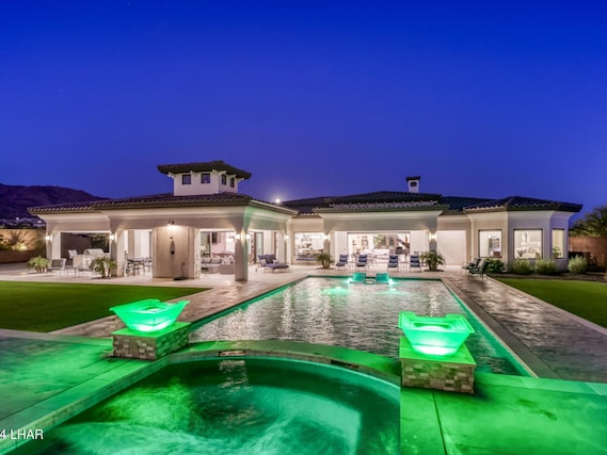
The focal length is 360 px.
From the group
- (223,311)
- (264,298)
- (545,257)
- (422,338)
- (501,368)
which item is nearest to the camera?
(422,338)

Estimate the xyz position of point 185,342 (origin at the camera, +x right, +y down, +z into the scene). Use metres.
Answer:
(-2.01, 1.96, 6.18)

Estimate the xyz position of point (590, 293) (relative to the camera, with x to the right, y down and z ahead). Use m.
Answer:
(9.61, 2.22, 11.99)

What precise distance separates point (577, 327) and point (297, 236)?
62.0 feet

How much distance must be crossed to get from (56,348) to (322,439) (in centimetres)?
485

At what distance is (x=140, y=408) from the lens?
15.0ft

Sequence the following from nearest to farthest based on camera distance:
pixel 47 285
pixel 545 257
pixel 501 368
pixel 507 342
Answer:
pixel 501 368 < pixel 507 342 < pixel 47 285 < pixel 545 257

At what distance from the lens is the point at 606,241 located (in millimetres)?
19278

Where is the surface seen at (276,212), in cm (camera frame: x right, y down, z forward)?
(-149, -83, 2032)

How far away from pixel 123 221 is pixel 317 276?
403 inches

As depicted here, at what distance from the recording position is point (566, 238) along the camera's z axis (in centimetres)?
1990

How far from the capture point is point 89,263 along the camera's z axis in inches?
825

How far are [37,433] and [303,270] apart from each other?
17.1 metres

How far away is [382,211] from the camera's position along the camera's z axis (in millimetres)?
21018

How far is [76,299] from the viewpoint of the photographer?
447 inches

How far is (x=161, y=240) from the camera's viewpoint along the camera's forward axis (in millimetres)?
17674

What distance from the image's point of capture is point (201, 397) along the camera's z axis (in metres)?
4.92

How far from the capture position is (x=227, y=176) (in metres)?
20.2

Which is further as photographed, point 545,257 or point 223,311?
point 545,257

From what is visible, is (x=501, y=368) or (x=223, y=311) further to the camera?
(x=223, y=311)

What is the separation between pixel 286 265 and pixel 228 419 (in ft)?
47.8

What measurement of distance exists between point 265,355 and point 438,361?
2869mm

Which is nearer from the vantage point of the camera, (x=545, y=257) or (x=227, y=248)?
(x=545, y=257)
